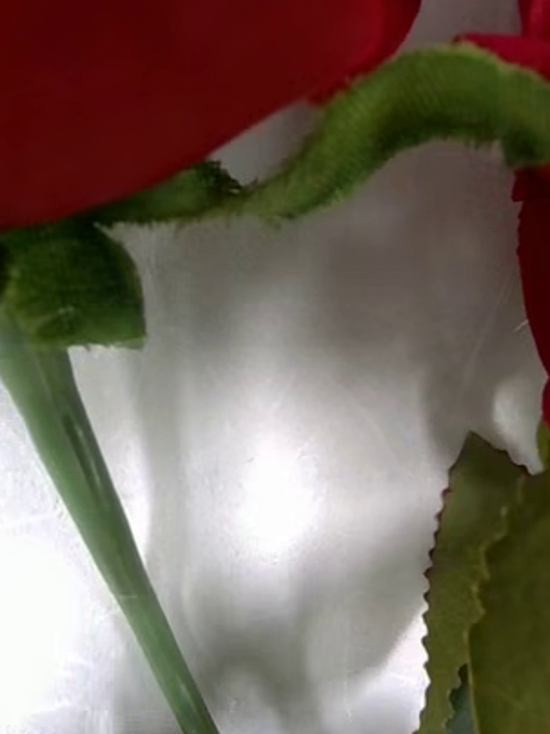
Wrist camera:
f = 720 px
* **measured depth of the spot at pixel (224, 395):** 0.09 metres
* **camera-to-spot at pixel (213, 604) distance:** 0.10 metres
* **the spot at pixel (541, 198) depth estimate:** 0.08 metres
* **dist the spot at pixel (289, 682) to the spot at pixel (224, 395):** 0.05 metres
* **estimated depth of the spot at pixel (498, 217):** 0.09 metres
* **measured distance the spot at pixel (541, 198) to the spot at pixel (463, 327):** 0.02 metres
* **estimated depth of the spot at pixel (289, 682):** 0.10 metres
